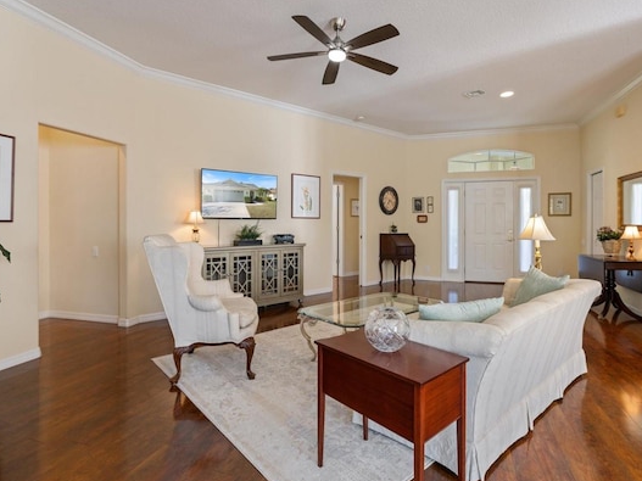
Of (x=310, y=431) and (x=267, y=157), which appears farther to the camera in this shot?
(x=267, y=157)

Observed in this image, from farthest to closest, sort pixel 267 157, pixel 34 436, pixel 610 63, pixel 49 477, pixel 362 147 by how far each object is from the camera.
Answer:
pixel 362 147
pixel 267 157
pixel 610 63
pixel 34 436
pixel 49 477

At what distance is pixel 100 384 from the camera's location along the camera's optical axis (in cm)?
295

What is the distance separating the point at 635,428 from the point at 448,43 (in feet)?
11.8

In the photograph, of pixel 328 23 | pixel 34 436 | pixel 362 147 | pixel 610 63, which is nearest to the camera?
pixel 34 436

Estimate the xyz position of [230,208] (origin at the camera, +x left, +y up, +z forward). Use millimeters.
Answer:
(1262, 452, 5289)

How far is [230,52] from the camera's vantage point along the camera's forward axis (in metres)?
4.08

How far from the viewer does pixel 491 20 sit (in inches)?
129

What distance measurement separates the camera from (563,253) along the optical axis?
6.80 m

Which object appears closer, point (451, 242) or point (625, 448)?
point (625, 448)

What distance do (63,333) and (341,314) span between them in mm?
3218

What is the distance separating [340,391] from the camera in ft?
5.75

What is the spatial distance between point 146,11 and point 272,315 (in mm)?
3598

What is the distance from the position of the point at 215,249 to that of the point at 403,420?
3.69 m

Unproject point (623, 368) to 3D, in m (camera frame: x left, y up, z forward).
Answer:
(-2.56, -1.08, 3.02)

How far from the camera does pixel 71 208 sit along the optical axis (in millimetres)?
4737

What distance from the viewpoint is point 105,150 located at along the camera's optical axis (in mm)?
4587

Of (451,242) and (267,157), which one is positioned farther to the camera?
(451,242)

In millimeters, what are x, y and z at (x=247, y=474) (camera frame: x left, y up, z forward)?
(356, -1152, 1868)

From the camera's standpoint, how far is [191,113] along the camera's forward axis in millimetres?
4962

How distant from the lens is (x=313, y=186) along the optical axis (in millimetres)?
6302

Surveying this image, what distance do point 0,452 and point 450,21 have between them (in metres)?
4.46

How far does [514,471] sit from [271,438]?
1286mm
